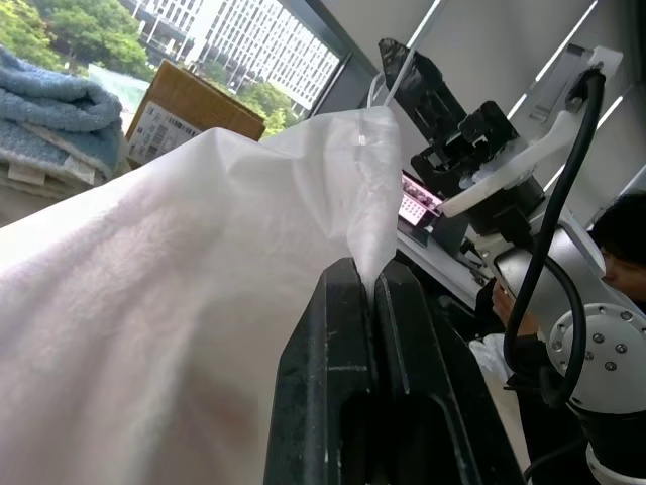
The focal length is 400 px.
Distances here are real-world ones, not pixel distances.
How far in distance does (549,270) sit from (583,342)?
4.1cm

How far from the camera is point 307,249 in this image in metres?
0.123

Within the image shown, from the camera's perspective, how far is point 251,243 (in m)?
0.125

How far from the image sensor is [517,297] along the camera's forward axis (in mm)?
220

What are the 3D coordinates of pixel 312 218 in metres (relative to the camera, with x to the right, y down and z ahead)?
(-0.004, -0.009, 0.127)

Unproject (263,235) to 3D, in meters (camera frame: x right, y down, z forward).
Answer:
(-0.019, -0.003, 0.126)

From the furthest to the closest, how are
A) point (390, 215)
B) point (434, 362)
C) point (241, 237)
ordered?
1. point (241, 237)
2. point (390, 215)
3. point (434, 362)

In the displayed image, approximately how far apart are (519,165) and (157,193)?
16.7 cm

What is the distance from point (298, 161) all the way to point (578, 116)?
0.459 ft

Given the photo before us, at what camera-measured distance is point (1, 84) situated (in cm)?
30.2

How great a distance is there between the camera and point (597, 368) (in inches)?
8.58

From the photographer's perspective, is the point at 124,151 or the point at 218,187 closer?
the point at 218,187

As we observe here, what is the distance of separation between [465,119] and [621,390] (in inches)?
6.67

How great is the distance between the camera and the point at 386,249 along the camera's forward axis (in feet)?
0.275

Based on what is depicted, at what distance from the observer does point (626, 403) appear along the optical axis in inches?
8.38

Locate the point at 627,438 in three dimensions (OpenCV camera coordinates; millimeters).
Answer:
(167, 105, 218)

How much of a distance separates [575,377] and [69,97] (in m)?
0.414

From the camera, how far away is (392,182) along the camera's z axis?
101 mm

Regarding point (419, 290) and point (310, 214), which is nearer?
point (419, 290)

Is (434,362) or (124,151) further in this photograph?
(124,151)

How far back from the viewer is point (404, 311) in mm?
69

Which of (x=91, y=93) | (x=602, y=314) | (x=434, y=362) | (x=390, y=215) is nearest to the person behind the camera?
(x=434, y=362)

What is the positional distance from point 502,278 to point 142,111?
16.33 inches
